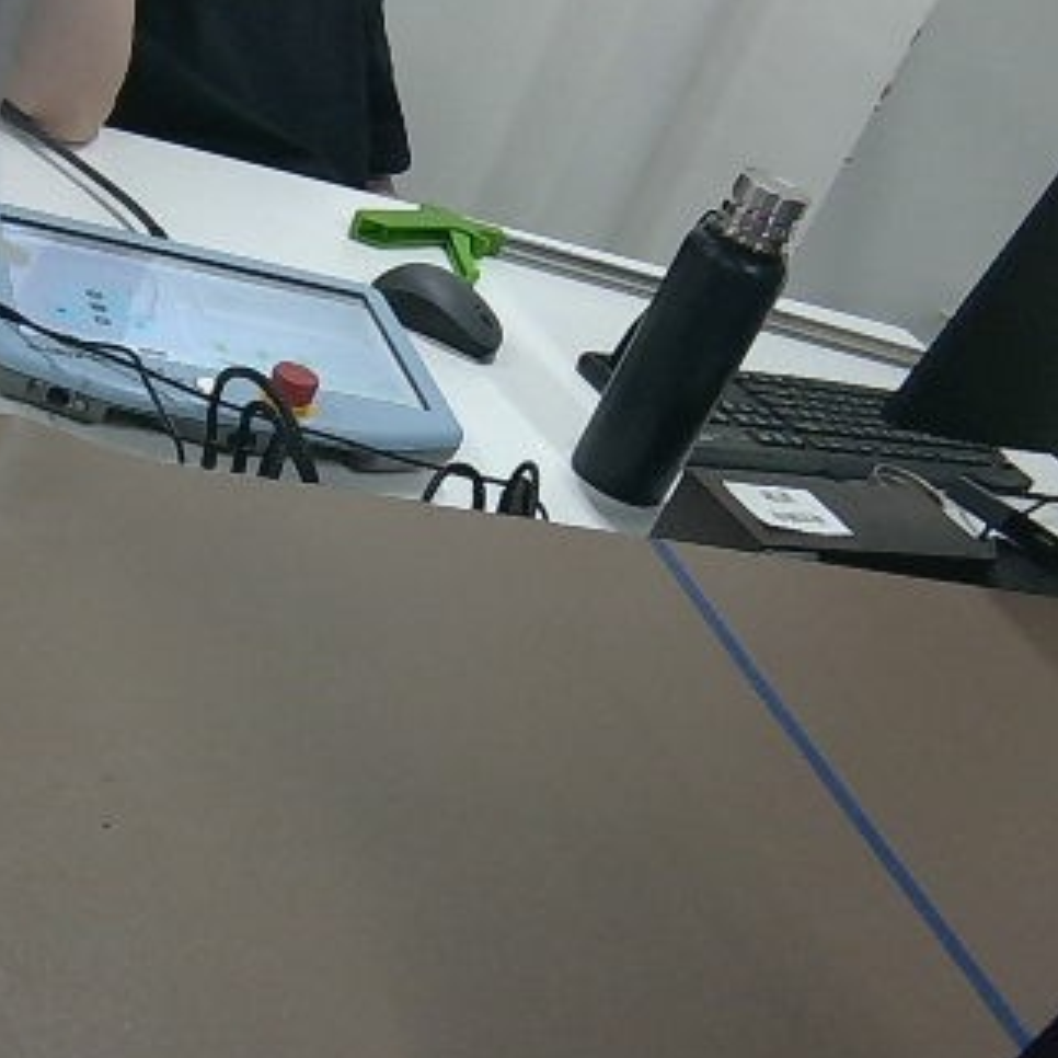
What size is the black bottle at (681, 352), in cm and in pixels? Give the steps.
Real span: about 22.8 cm
Opposite edges: (604, 492), (776, 182)
Apparent span = sqrt((776 - 604)^2 + (492 - 182)^2) = 355 px
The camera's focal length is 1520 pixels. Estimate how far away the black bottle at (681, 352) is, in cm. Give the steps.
Distance from the camera = focal length * real span / apparent span = 1520 * 22.8 / 355 = 97.6 cm
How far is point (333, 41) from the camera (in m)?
1.495
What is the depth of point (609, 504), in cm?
102.6
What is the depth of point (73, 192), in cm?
113.5
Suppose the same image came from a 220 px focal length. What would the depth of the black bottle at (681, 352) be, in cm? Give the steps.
Distance from the camera = focal length * real span / apparent span = 220 * 22.8 / 355 = 14.1 cm
